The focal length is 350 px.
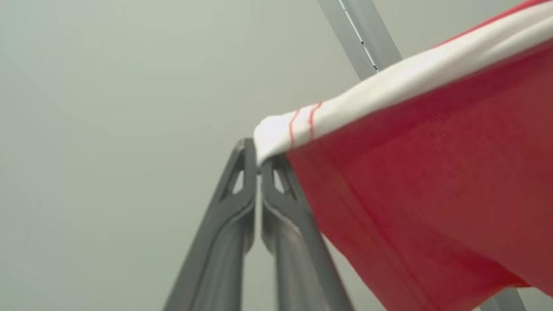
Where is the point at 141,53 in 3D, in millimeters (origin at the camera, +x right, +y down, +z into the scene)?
(-197, -149, 485)

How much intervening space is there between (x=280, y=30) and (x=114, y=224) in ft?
1.229

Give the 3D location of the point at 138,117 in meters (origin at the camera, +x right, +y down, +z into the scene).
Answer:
(-0.199, -0.054, 0.486)

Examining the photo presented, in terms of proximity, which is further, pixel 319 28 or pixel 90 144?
pixel 319 28

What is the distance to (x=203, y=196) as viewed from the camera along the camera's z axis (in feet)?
1.641

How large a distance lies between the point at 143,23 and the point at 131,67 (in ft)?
0.224

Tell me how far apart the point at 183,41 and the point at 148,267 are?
0.330m

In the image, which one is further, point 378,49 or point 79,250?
point 378,49

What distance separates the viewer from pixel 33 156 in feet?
1.509

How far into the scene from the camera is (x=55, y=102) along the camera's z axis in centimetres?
46.5

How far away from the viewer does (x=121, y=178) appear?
1.581 feet

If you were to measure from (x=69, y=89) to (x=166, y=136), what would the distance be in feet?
0.504

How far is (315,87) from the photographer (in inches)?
20.93

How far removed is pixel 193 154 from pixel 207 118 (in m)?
0.056

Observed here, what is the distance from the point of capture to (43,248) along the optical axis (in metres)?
0.463

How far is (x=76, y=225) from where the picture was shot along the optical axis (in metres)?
0.471

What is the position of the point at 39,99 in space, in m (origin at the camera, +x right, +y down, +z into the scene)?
(-0.336, -0.078, 0.460)

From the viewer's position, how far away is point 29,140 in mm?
459

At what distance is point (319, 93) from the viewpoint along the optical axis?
0.529 meters

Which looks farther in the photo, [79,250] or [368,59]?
[368,59]

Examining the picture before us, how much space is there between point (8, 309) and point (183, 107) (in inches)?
14.59
